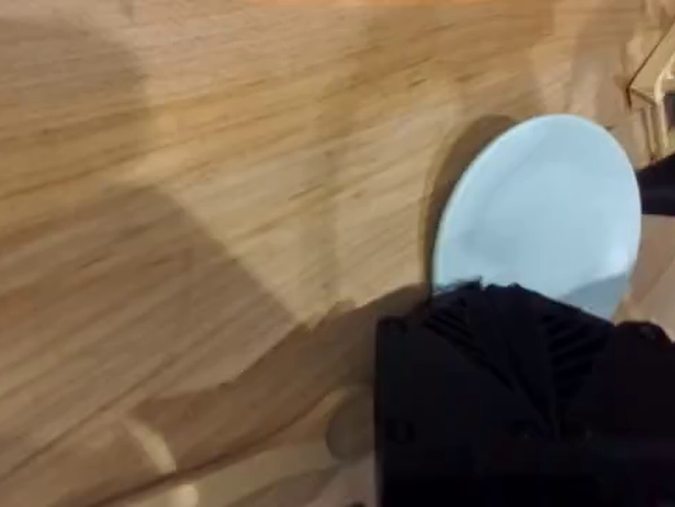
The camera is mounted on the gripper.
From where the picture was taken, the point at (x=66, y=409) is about 11.6 cm away.
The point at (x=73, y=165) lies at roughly 11.4 cm from the camera.
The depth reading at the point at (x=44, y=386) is 11.3 cm.
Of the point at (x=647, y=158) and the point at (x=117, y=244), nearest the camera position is the point at (x=117, y=244).
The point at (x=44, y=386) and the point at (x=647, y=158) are 38.5 cm apart.
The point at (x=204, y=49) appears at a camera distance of 13.2 cm.
